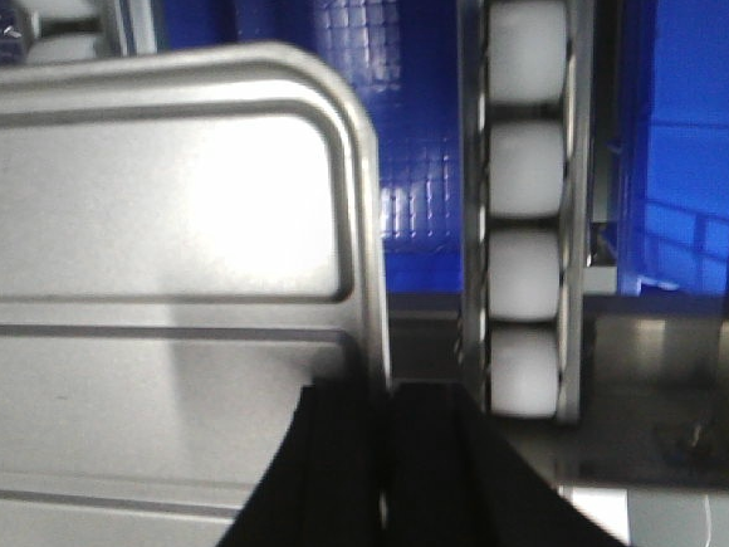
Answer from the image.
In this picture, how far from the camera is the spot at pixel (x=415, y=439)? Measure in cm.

9.3

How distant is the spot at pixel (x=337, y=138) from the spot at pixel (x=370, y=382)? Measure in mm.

45

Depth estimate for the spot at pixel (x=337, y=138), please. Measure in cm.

10.8

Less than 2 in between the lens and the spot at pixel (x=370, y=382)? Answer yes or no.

no

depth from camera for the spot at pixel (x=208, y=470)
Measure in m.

0.131

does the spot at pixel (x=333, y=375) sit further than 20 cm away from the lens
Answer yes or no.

no

